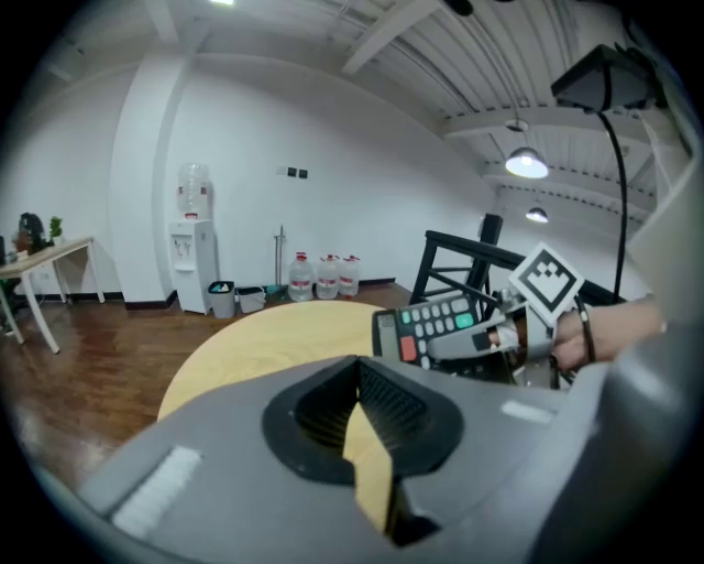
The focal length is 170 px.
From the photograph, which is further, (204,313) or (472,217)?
(472,217)

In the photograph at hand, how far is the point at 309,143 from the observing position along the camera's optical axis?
4.600ft

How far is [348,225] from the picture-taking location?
1.97m

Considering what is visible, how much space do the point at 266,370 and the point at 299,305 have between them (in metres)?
0.21

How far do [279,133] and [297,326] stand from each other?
1.83 meters

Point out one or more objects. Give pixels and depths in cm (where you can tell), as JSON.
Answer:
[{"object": "water dispenser", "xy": [191, 251]}, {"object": "calculator", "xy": [437, 326], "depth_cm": 19.2}]

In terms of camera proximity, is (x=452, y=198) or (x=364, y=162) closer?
(x=364, y=162)

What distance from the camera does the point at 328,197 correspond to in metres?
1.73

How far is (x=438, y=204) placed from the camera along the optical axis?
2.60 metres

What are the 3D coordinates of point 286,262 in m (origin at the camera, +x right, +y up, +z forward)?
(-0.729, 0.164, 1.767)

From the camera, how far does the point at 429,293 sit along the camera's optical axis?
3.353ft

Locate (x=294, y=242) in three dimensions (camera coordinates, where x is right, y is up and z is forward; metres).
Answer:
(-0.630, 0.376, 1.730)

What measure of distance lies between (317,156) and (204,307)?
1824 millimetres

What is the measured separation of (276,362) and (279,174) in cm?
173.1

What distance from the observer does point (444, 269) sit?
3.500 ft

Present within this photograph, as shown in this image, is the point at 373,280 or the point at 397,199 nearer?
the point at 397,199

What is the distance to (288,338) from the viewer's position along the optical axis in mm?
314

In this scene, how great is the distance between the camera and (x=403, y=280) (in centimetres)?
283.2
